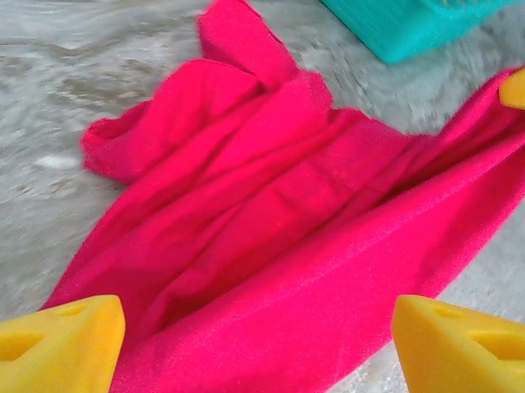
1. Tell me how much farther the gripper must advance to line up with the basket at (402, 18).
Something like 37 centimeters.
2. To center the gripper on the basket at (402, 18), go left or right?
Right, no doubt.
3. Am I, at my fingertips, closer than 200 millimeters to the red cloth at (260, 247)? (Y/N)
Y
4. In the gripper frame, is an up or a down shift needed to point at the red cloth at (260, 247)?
Move the gripper down.
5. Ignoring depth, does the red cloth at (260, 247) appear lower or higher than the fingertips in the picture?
The red cloth at (260, 247) is higher in the picture.
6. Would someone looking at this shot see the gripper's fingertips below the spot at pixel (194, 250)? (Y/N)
Y.
